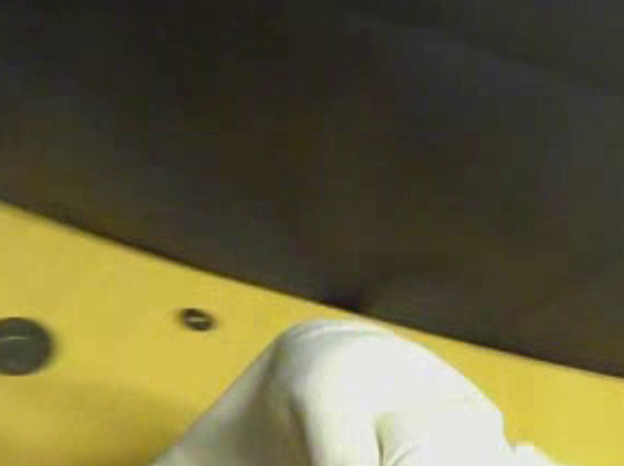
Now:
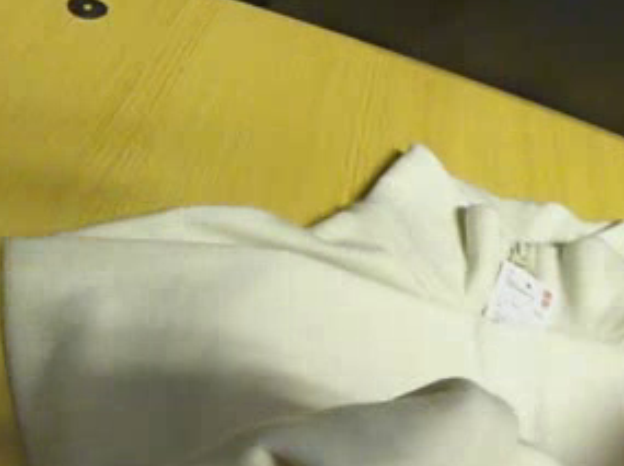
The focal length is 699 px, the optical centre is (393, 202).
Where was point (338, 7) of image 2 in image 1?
[438, 313]
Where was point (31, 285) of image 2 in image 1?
out of view
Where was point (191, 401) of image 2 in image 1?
out of view
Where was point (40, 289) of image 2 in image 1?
out of view
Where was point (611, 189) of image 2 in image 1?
out of view
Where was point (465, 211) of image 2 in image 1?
out of view
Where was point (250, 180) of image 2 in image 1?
out of view
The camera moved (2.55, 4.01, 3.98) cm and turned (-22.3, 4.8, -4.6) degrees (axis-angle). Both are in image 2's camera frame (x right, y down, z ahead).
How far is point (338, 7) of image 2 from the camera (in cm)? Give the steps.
Match in image 1: (438, 313)
Lens distortion: too large to triangulate
Depth ≈ 41.0 cm
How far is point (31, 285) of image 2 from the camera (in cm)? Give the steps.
Match in image 1: out of view, so can't triangulate
Depth ≈ 28.9 cm
